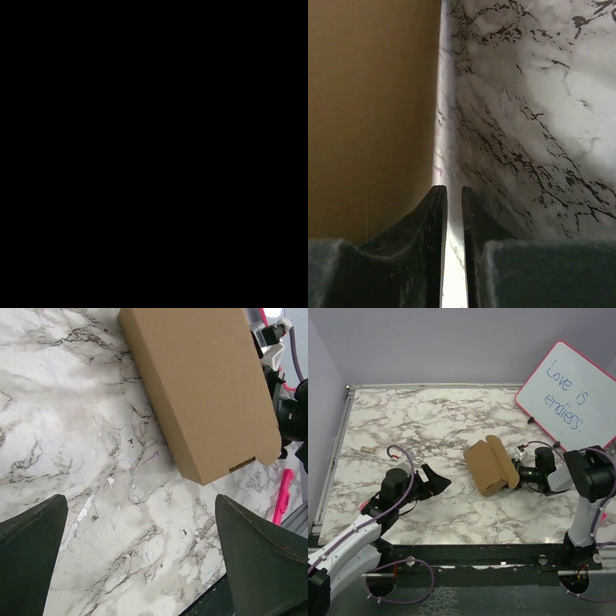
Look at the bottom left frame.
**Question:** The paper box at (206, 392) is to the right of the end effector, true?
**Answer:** Yes.

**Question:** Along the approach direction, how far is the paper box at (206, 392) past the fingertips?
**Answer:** ~12.4 centimeters.

